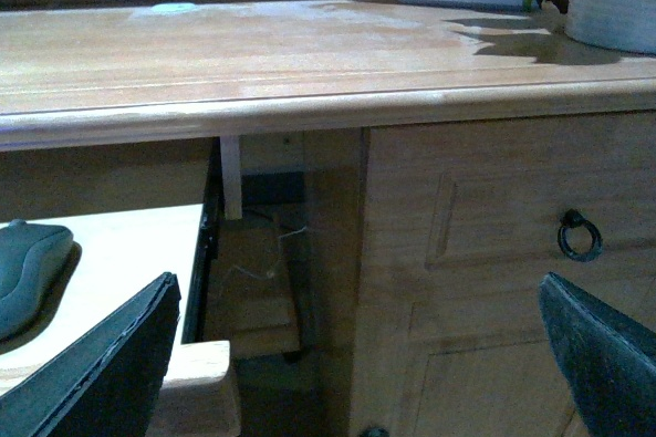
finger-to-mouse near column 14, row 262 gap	21.0 centimeters
